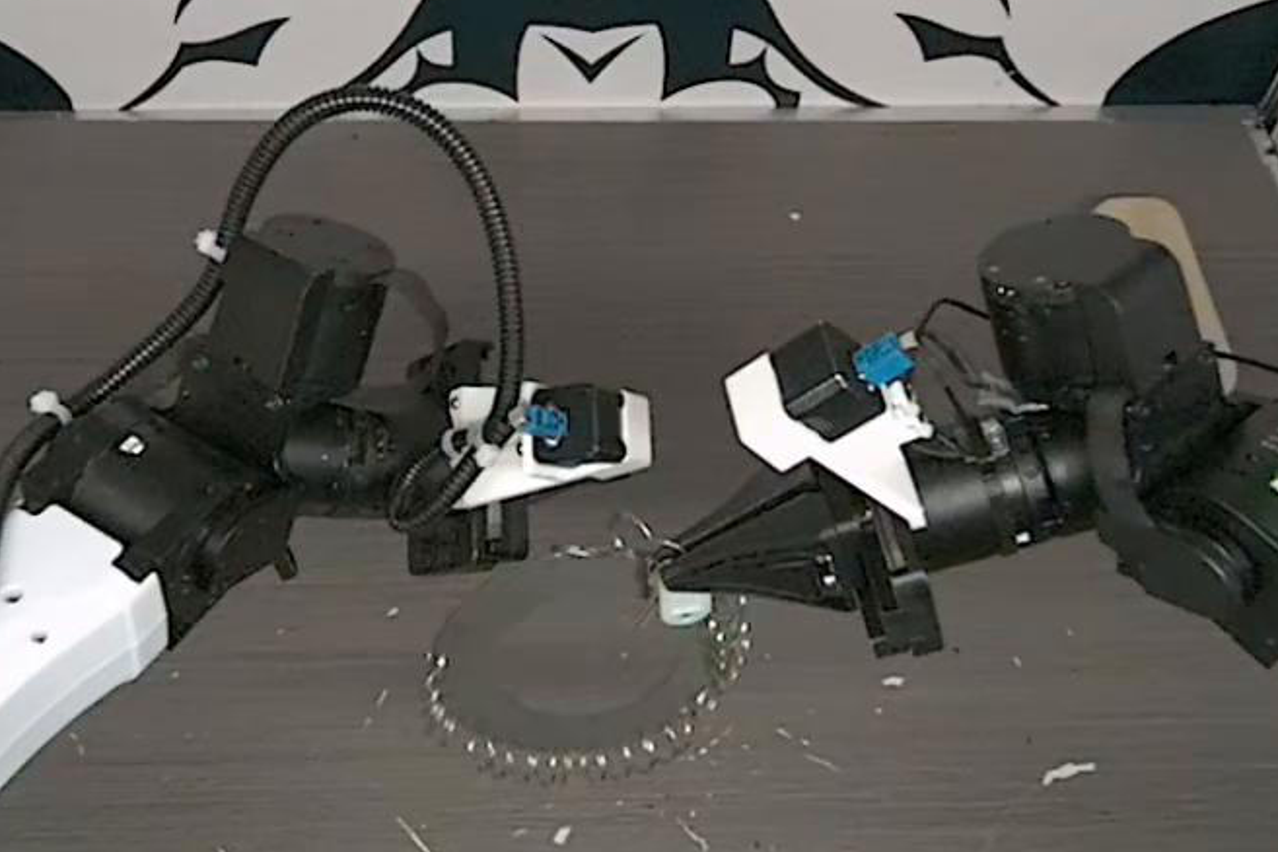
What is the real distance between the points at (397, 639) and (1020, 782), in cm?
39.1
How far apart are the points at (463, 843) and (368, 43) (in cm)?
63.3
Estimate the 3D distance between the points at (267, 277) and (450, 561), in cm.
16.3
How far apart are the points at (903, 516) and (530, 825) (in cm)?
41.1
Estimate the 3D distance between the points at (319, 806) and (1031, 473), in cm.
50.7
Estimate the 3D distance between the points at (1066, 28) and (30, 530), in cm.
96.6
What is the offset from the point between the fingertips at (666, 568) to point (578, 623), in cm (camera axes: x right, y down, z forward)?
-3.5, 2.8, 2.4
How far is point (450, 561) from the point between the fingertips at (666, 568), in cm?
9.9
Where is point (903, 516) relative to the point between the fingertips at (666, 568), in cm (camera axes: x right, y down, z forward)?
8.5, -3.1, -5.4
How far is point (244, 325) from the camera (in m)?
0.575
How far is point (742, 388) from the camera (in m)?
0.539
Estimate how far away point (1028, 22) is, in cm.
120.9
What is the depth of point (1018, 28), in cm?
121.2
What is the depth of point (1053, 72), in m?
1.248
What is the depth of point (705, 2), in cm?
118.5
